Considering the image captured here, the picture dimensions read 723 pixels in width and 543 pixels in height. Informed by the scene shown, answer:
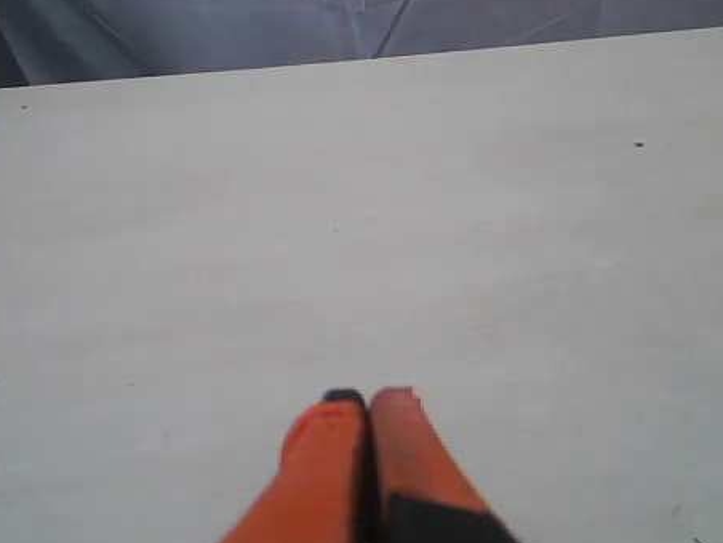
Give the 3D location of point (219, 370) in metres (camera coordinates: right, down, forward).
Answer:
(-0.067, 0.046, 0.373)

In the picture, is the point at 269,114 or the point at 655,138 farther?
the point at 269,114

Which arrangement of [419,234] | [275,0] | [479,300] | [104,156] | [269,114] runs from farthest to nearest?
[275,0] > [269,114] > [104,156] > [419,234] > [479,300]

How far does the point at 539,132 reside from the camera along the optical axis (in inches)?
21.80

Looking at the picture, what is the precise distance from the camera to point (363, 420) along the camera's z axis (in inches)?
4.14

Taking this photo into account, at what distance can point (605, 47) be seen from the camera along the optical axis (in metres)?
0.674

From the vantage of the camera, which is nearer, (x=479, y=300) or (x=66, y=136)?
(x=479, y=300)

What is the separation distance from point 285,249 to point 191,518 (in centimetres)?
17.6

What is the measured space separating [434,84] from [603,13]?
0.292 m

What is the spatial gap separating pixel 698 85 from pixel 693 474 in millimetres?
387

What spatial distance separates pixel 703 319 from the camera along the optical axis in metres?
0.393

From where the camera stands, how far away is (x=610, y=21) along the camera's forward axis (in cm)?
81.7

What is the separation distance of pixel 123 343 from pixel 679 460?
0.257m

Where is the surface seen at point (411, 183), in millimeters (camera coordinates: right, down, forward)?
(32, -57, 502)

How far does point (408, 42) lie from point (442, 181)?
353 mm

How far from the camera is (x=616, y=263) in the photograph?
431 millimetres

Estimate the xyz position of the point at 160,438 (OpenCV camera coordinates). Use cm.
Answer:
(-8.6, 7.1, 34.2)

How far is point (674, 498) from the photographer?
1.026 ft

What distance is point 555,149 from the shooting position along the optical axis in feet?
1.746

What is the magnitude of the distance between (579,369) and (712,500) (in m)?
0.079

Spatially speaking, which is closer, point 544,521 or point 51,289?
point 544,521

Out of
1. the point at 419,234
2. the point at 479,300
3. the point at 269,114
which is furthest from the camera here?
the point at 269,114

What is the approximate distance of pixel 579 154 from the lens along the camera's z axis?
0.528 meters
